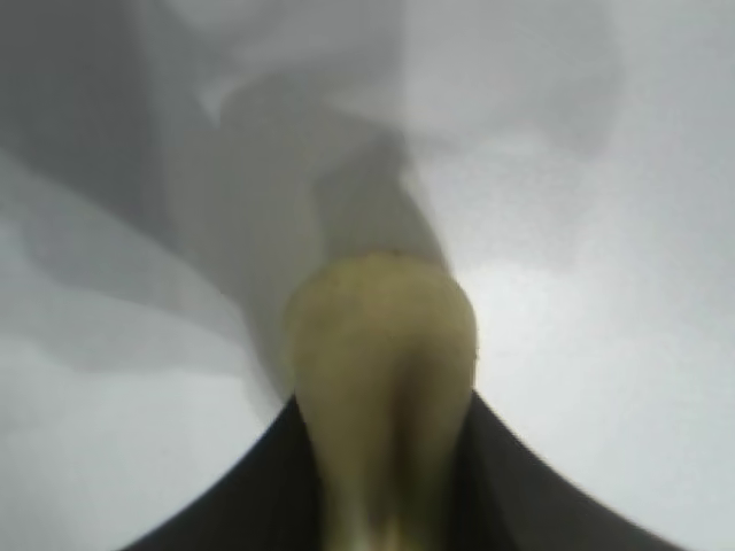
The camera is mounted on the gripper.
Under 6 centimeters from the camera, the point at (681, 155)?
no
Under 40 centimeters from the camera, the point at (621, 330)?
yes
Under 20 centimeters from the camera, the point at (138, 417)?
yes
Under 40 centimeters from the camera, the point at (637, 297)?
yes
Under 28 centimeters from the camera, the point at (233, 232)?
yes
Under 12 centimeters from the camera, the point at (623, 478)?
no
